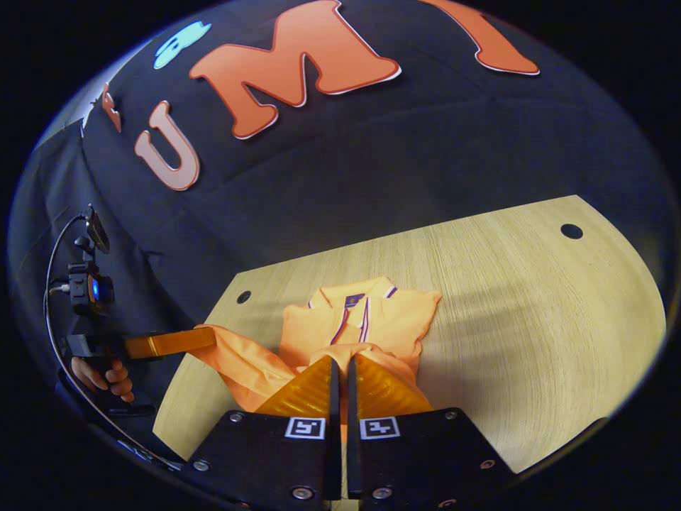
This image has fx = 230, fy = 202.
The distance from the camera to the shirt near (366,320) is 33.2 cm.
Measured from the camera, pixel (374,245) is 52.0 cm away.
From where the picture was taken, pixel (451,314) is about 27.3 cm away.
